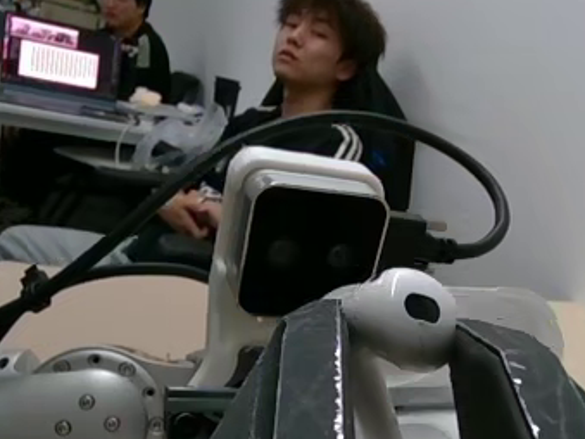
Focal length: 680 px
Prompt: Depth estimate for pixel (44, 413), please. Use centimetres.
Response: 25 centimetres

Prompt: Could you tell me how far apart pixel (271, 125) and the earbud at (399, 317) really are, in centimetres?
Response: 18 centimetres

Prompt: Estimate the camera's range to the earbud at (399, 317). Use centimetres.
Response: 9 centimetres

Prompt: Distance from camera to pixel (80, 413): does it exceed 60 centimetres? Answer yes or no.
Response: no

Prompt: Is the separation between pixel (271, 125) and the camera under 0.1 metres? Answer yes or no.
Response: no

